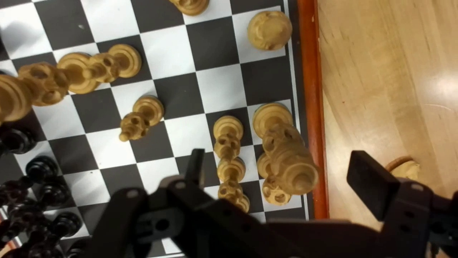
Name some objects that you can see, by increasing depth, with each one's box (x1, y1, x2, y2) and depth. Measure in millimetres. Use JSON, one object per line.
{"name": "wooden chess piece", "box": [253, 103, 318, 195], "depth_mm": 149}
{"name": "wooden chess piece", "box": [248, 11, 292, 51], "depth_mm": 152}
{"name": "wooden chess piece", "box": [0, 62, 68, 124], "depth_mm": 172}
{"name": "wooden chess piece", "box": [257, 153, 292, 206], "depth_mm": 206}
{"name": "wooden chess piece", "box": [82, 44, 142, 83], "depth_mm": 213}
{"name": "wooden chess piece", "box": [57, 53, 101, 94], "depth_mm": 218}
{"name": "black chess piece", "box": [0, 199, 44, 249], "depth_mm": 228}
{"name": "wooden chess piece", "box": [119, 95, 164, 142], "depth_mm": 228}
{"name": "chessboard", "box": [0, 0, 314, 250], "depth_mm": 230}
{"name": "wooden chess piece", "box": [213, 116, 243, 164], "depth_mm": 233}
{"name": "black chess piece", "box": [0, 128, 36, 157], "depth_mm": 244}
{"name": "wooden chess piece", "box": [217, 158, 250, 213], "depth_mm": 246}
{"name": "black chess piece", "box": [0, 156, 58, 206], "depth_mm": 256}
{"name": "black chess piece", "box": [36, 181, 70, 211], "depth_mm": 266}
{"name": "wooden chess piece", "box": [385, 156, 420, 181], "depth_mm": 274}
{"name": "black chess piece", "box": [28, 212, 82, 258], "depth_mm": 279}

